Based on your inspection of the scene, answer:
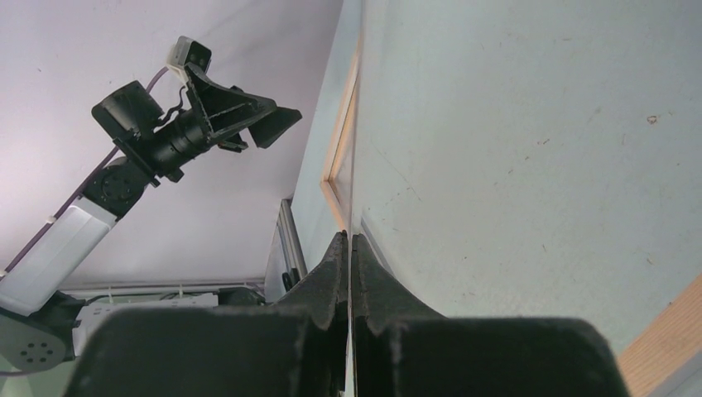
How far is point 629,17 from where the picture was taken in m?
0.180

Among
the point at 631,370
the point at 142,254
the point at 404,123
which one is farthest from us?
the point at 142,254

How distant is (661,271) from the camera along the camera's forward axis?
16.1 centimetres

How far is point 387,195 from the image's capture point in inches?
15.71

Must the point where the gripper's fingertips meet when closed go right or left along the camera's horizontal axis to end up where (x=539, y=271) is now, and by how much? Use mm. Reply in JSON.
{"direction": "right", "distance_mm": 116}

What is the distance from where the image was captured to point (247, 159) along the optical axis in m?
0.783

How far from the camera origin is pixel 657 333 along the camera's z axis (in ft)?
0.479

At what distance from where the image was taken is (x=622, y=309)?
17.4cm

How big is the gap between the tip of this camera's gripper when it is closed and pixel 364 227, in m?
0.293

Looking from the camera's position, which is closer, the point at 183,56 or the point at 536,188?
the point at 536,188

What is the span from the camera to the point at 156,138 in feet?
1.538

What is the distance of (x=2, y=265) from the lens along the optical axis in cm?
75.2

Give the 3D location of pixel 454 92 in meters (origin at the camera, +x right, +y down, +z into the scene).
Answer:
(0.086, -0.091, 0.304)

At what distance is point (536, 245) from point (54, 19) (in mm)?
731

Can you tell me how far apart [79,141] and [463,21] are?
704mm

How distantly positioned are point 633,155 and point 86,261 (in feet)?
3.303

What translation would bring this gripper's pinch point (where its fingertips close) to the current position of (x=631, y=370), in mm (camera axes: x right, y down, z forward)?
(122, 58, 4)

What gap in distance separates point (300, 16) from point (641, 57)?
589 millimetres

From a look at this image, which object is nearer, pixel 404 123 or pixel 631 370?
pixel 631 370

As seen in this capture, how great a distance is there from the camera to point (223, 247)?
2.980 feet

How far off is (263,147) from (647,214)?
0.441 metres

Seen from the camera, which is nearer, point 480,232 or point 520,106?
point 520,106

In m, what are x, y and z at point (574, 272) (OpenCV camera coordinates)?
(0.124, 0.041, 0.198)

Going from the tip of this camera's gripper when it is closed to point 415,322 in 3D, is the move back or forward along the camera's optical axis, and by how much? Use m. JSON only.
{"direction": "back", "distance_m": 0.117}

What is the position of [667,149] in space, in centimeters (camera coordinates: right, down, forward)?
(14.4, -2.3, 16.2)

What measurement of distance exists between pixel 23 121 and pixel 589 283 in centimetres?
84.0

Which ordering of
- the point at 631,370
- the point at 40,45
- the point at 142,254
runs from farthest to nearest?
the point at 142,254
the point at 40,45
the point at 631,370
